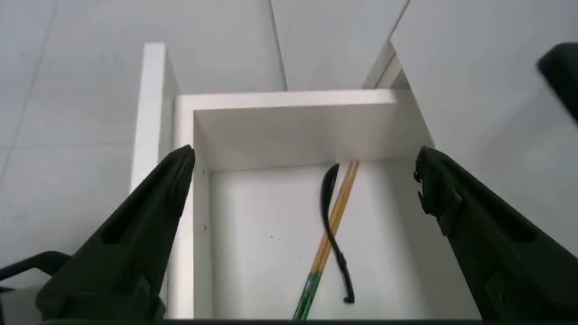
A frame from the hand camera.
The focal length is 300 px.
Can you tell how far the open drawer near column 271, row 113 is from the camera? approx. 28.8 centimeters
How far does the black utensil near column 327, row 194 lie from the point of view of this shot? approx. 38.2 centimeters
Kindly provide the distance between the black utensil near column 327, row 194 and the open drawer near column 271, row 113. approx. 14.7 centimeters
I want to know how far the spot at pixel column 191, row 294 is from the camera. approx. 23.5 centimeters
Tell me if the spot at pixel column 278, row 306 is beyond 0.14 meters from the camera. yes
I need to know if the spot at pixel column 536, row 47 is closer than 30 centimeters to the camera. yes
